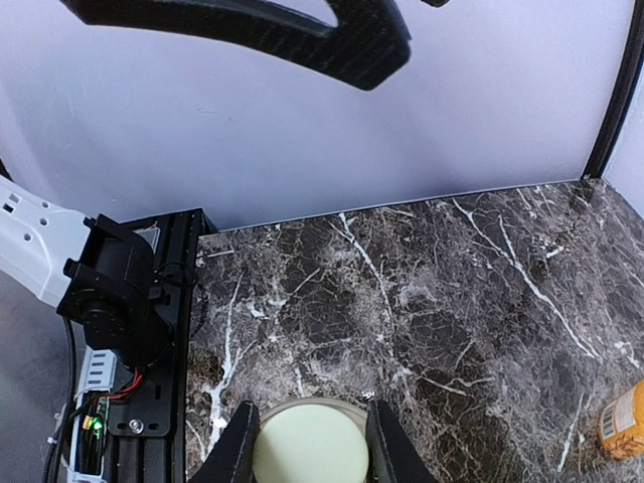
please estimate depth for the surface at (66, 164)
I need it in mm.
The depth is 389 mm.
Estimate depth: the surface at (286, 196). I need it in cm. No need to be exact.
Depth: 48 cm.
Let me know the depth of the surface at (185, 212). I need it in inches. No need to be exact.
Around 19 in.
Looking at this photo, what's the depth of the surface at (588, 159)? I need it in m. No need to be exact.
Approximately 0.50 m.
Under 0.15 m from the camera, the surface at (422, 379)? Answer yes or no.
no
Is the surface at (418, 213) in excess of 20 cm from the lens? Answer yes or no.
yes
